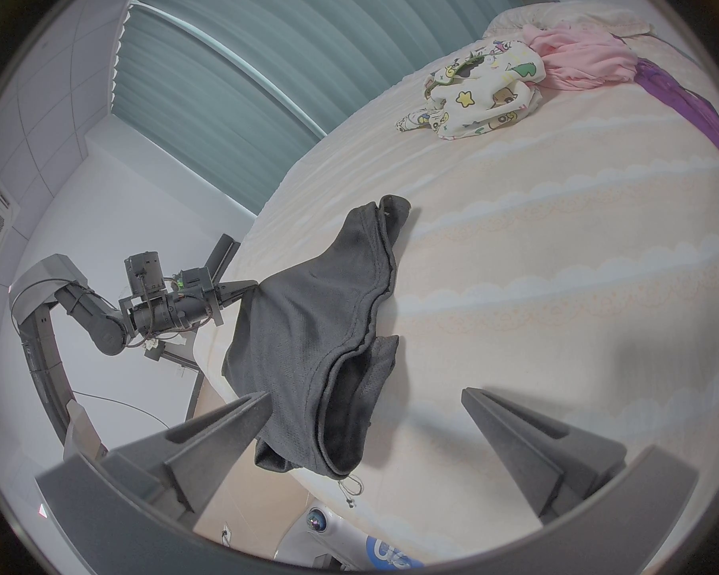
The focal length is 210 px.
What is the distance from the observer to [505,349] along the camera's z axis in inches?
3.83

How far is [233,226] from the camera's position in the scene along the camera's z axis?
2352 millimetres

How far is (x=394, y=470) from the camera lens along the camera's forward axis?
100 millimetres

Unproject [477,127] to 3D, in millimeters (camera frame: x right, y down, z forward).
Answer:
(137, -187, 183)

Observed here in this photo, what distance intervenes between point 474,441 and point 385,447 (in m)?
0.058

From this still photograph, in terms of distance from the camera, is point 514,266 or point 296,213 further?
point 296,213

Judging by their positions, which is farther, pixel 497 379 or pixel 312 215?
pixel 312 215

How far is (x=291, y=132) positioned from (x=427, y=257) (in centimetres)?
195.8

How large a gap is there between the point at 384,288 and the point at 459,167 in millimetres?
157

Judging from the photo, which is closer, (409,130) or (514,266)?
(514,266)

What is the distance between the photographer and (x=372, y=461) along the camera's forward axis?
4.42 inches

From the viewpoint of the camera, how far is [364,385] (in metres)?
0.124

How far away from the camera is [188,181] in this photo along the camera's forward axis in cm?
190.1

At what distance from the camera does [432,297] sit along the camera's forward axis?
0.484 feet

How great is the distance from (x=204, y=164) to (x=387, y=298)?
9.215 ft

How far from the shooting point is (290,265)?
0.367 meters

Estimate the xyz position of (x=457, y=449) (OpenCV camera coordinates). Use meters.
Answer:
(0.053, 0.087, 0.086)

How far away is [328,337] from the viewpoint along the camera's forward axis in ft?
0.521

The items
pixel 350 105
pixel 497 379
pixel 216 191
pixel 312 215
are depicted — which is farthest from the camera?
pixel 216 191

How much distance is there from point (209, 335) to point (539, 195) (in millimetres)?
852

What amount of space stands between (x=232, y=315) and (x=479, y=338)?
0.569 meters

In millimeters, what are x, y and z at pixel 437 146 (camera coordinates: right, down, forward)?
(105, -191, 236)

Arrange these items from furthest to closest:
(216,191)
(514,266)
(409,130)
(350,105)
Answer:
(216,191) > (350,105) > (409,130) > (514,266)
